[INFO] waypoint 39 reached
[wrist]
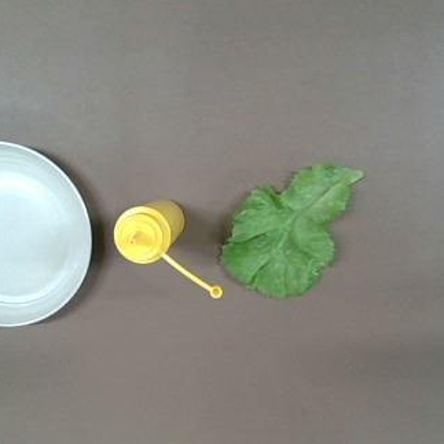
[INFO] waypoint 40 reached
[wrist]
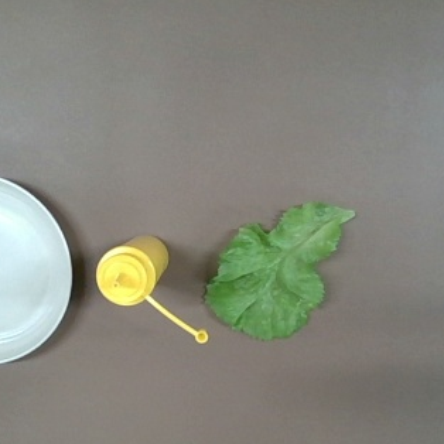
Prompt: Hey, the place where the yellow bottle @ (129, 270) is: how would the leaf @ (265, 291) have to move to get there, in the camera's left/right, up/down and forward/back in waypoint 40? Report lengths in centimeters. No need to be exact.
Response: 12 centimeters to the left / 2 centimeters up / 14 centimeters back

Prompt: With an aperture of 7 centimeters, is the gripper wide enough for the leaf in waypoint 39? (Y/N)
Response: N

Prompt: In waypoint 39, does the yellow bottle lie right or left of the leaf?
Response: left

